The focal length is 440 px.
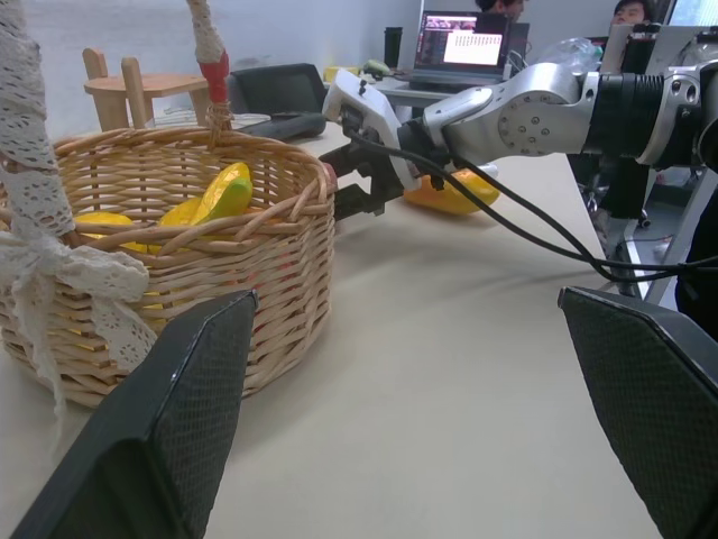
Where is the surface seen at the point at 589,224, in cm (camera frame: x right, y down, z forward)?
(25.4, -5.5, 47.3)

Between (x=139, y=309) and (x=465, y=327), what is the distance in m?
0.212

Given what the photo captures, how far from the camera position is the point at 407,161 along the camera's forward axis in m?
0.367

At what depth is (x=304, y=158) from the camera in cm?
30.4

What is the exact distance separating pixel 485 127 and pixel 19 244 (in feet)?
1.031

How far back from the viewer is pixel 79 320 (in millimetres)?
181

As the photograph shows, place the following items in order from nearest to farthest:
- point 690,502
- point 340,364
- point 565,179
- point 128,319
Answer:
point 690,502, point 128,319, point 340,364, point 565,179

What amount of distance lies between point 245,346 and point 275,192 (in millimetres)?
263

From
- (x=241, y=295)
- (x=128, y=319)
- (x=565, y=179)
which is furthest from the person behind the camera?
(x=565, y=179)

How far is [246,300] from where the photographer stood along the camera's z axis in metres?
0.096

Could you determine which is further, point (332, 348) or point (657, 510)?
point (332, 348)

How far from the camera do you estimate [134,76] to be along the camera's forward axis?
536 mm

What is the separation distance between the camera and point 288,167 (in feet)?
1.069

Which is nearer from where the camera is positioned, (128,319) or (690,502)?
(690,502)

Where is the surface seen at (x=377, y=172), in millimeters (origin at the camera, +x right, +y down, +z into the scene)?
(18, -89, 384)

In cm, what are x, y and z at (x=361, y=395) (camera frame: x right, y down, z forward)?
(0.3, 7.0, 25.1)

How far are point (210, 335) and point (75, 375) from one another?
0.544 feet

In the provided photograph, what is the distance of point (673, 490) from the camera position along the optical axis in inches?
2.62

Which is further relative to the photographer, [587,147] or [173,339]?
[587,147]

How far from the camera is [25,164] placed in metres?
0.149

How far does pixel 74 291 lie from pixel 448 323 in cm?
22.9

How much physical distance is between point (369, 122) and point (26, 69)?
0.253 metres

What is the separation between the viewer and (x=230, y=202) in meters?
0.264
